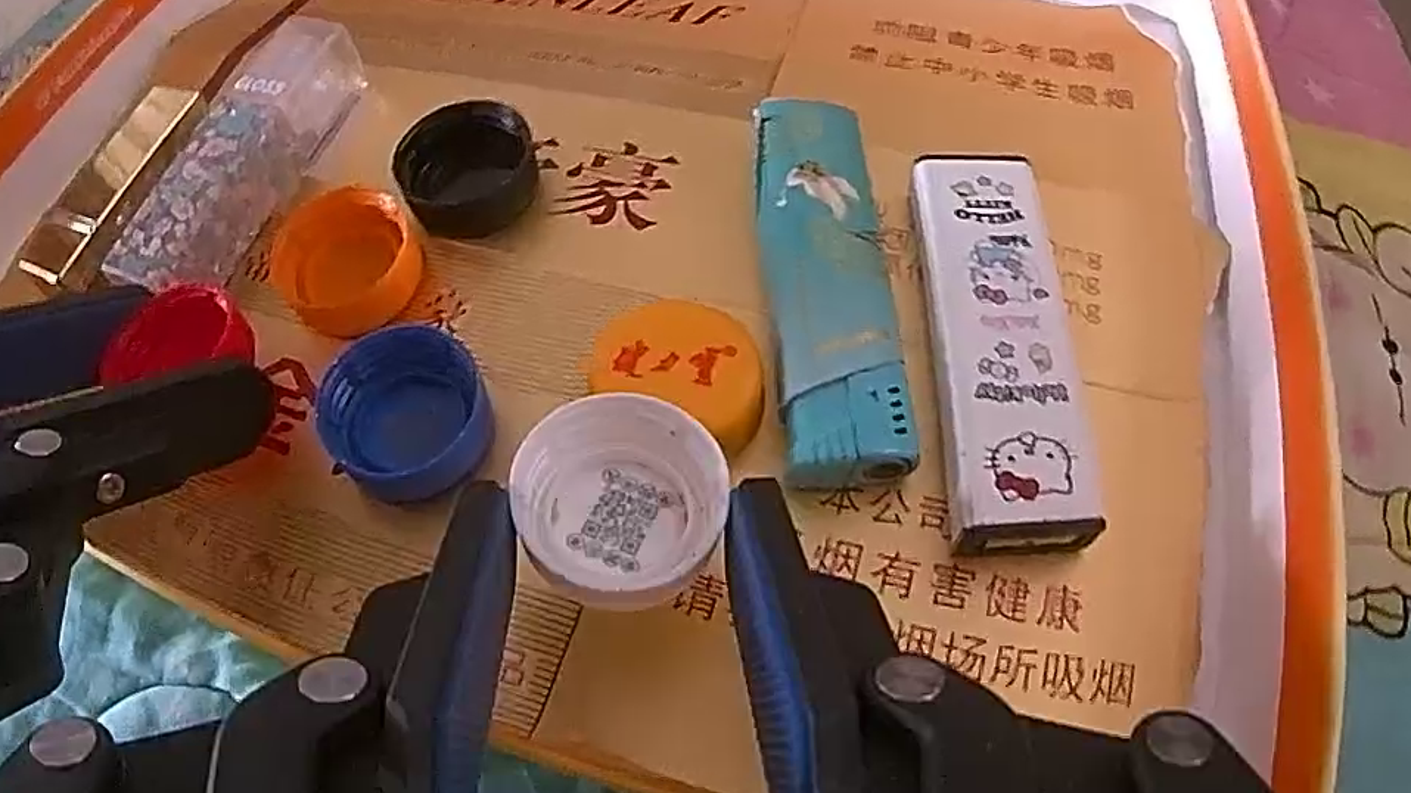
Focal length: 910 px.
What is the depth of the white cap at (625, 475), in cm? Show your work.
Real size ≈ 3.1 cm
Edge pixels: (585, 602), (650, 397)
Size in the image = sqrt((650 - 585)^2 + (602 - 397)^2) = 215 px
Distance = focal length * real size / size in the image = 910 * 3.1 / 215 = 13.1 cm
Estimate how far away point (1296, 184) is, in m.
0.138
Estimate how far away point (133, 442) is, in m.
0.122
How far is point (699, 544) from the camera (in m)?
0.121
